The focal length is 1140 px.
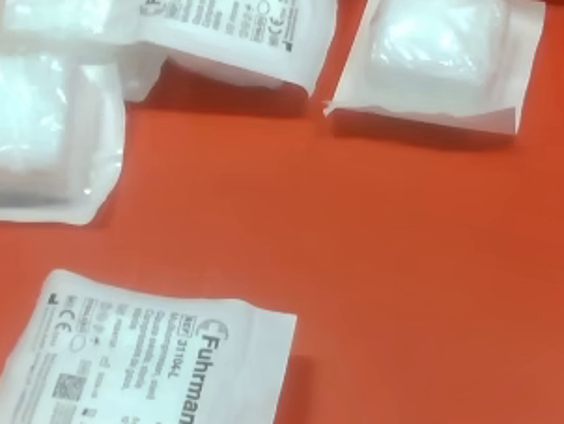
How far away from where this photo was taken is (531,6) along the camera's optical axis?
1.504 ft

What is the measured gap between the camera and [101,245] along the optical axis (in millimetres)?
413

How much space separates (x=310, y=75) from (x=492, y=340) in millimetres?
125

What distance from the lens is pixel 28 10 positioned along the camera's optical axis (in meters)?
0.45

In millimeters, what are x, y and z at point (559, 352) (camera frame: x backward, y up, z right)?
(-376, -47, 93)

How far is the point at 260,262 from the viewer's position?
0.41 metres

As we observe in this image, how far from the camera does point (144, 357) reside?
13.81 inches

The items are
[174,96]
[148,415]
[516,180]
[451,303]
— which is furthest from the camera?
[174,96]

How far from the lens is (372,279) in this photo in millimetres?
398

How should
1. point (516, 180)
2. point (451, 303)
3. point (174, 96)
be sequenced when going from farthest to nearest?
1. point (174, 96)
2. point (516, 180)
3. point (451, 303)

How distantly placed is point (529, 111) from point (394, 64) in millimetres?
57

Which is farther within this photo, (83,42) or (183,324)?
(83,42)

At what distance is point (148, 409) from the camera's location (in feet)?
1.12

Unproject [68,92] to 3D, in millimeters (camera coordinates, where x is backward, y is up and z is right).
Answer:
(-424, 43, -78)

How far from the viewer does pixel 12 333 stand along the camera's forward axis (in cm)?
39.4

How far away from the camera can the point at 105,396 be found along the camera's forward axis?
0.34m

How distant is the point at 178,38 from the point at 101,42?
33 mm

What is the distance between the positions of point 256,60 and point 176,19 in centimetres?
3.3

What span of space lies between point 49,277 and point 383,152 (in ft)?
0.44

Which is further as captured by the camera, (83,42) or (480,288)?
(83,42)

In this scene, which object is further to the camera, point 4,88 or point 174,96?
point 174,96

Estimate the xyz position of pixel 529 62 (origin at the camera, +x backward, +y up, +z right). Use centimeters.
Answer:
(-44.2, 5.8, 9.6)

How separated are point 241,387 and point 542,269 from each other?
12.0cm
